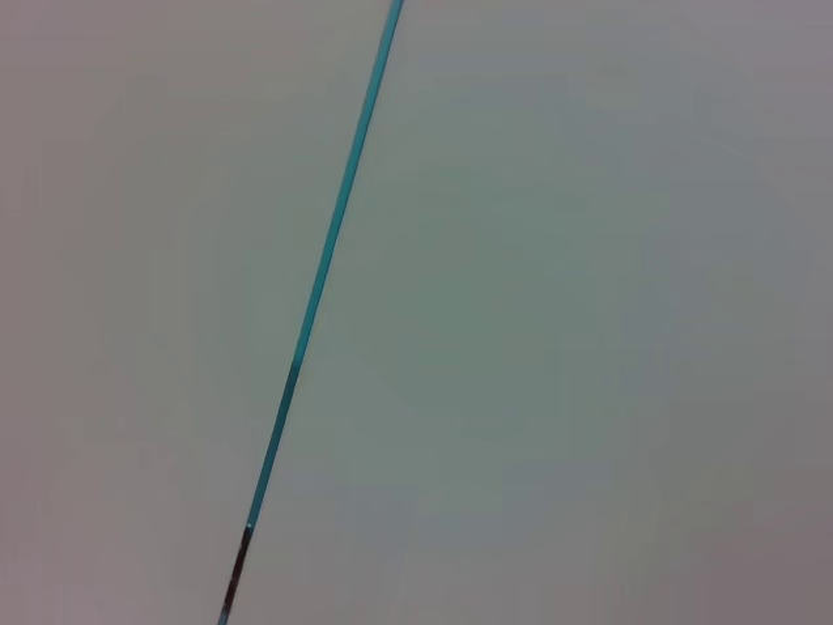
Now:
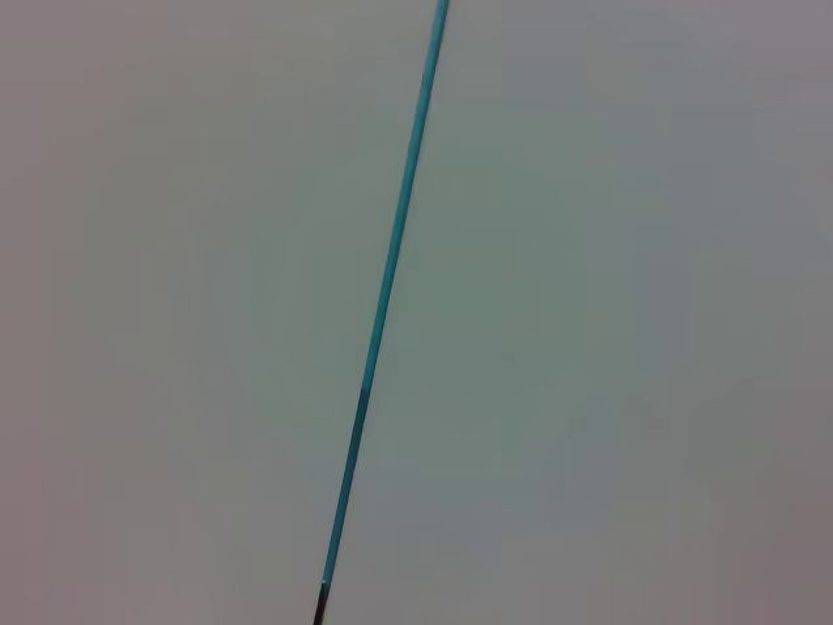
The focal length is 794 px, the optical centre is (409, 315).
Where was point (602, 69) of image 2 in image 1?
[552, 53]
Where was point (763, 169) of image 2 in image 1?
[693, 161]
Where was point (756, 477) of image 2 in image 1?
[664, 452]
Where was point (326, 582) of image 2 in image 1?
[250, 526]
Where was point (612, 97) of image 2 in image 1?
[560, 80]
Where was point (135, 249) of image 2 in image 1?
[85, 186]
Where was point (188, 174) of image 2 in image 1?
[145, 117]
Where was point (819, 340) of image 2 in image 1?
[732, 327]
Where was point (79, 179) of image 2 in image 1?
[35, 112]
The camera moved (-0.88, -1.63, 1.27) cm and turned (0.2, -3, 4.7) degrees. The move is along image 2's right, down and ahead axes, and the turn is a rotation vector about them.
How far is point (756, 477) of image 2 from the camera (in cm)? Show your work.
Same point in image 1: (664, 452)
Lens distortion: small
Without the rotation = (664, 452) rotated by (-0.2, 3, -4.7) degrees = (722, 434)
Shift in y = 434 − 477 = -43 px
Pixels from centre = 434 − 315 = 119 px
Depth = (focal length × move down − pixels from centre × move ahead) ÷ shift = (794 × (-1.63) − 119 × 1.27) ÷ (-43) = (-1294.22 − 151.13) ÷ (-43) = -1445.35 ÷ (-43) = 33.6 cm
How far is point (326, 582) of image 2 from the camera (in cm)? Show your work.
Same point in image 1: (250, 526)
Lens distortion: small
Without the rotation = (250, 526) rotated by (-0.2, 3, -4.7) degrees = (310, 538)
Shift in y = 538 − 582 = -44 px
Pixels from centre = 538 − 315 = 223 px
Depth = (focal length × move down − pixels from centre × move ahead) ÷ shift = (794 × (-1.63) − 223 × 1.27) ÷ (-44) = (-1294.22 − 283.21) ÷ (-44) = -1577.43 ÷ (-44) = 35.9 cm
